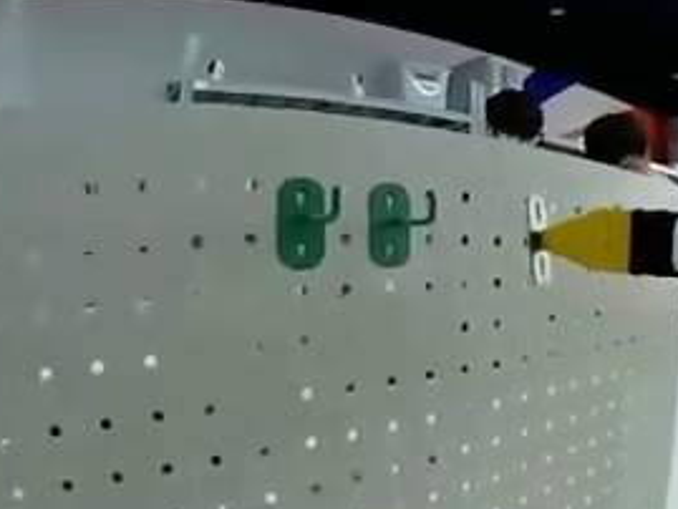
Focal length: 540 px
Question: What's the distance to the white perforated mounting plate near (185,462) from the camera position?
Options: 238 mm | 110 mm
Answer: 238 mm

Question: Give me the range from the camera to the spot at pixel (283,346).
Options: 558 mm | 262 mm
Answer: 262 mm

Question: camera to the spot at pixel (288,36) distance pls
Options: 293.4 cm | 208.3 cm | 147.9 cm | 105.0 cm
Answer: 293.4 cm

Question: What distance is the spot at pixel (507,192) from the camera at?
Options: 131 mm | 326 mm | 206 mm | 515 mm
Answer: 326 mm

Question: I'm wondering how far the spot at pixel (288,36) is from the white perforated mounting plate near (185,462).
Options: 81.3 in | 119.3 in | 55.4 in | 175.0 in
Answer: 119.3 in

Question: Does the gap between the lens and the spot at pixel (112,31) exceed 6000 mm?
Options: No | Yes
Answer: No

